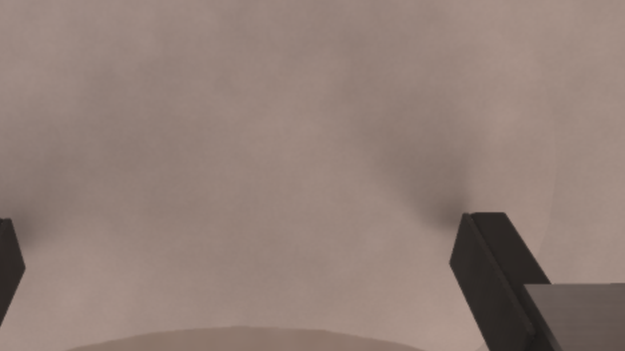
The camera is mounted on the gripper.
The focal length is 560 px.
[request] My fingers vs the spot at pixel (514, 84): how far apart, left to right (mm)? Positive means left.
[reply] -50
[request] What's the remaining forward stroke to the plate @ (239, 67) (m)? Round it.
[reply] 0.01
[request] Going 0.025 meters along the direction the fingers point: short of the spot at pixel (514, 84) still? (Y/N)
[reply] N.
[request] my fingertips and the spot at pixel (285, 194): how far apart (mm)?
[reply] 13
